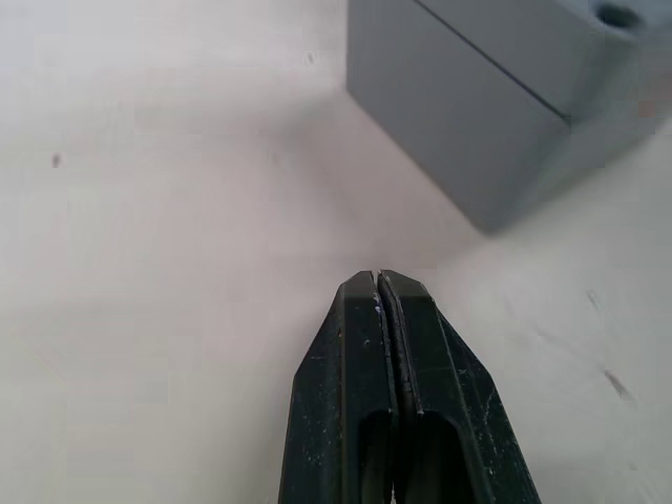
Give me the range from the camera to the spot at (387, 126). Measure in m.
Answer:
0.130 m
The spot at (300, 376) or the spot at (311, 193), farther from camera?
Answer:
the spot at (311, 193)
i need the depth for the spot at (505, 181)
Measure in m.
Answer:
0.101 m
